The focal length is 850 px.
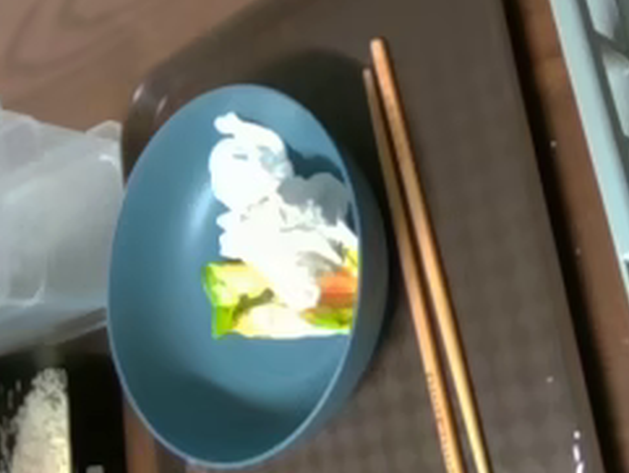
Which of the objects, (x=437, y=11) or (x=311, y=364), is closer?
(x=437, y=11)

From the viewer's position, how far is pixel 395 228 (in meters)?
0.438

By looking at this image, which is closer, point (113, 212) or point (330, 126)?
point (330, 126)

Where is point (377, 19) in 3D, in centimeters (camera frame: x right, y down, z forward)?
(3.6, -11.8, 46.4)

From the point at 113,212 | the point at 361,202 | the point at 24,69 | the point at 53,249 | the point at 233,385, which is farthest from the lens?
the point at 24,69

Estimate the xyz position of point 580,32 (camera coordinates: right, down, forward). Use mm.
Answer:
(89, -68, 273)

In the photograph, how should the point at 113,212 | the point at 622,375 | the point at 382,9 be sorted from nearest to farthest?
the point at 622,375 < the point at 382,9 < the point at 113,212

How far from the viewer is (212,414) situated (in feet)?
1.625

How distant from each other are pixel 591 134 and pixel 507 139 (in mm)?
134

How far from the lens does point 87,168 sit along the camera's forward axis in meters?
0.588

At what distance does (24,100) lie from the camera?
2.373 feet

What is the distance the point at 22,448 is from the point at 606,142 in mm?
483

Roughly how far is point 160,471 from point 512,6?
1.168ft

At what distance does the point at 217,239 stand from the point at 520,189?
0.204 meters

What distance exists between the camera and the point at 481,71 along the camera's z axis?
41.3 cm

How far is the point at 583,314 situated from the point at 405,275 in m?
0.097

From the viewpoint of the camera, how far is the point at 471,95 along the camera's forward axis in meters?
0.417

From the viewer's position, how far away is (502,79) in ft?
1.327

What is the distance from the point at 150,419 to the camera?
49.2 centimetres

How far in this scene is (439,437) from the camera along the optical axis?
409 millimetres

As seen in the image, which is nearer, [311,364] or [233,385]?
[311,364]

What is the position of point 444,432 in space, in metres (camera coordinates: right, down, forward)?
(0.064, 0.095, 0.403)

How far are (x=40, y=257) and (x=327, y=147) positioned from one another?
0.196 m
